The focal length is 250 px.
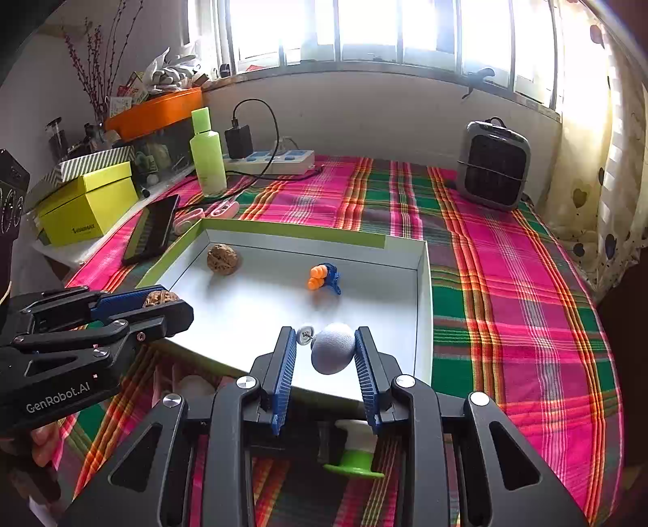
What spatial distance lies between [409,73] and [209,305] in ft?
1.883

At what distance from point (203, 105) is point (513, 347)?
30.11 inches

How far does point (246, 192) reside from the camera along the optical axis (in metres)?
0.374

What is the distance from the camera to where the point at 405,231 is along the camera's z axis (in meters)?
0.278

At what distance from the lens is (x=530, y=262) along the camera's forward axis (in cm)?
22.9

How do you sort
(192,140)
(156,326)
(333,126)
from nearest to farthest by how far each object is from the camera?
(156,326) < (192,140) < (333,126)

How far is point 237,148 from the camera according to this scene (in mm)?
435

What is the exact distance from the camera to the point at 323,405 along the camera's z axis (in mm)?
129

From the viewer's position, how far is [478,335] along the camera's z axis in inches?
6.65

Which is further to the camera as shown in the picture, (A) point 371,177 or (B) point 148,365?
(A) point 371,177

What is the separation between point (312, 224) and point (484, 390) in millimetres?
247

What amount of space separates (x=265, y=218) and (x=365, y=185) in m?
0.170

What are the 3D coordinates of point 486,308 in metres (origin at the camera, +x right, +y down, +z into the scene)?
(0.149, 0.033, 0.189)

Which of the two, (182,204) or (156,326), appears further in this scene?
(182,204)

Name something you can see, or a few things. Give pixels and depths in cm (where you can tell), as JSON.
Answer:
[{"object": "grey ball", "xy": [332, 352], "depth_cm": 10.4}, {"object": "barred window", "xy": [388, 28]}, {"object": "pale plastered wall", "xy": [364, 113], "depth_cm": 47.8}, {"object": "pink-and-green plaid tablecloth", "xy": [506, 283], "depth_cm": 20.8}]

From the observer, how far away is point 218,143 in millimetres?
339

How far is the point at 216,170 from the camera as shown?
0.357m

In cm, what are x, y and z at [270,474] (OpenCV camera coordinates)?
(-3.1, 12.1, 11.1)
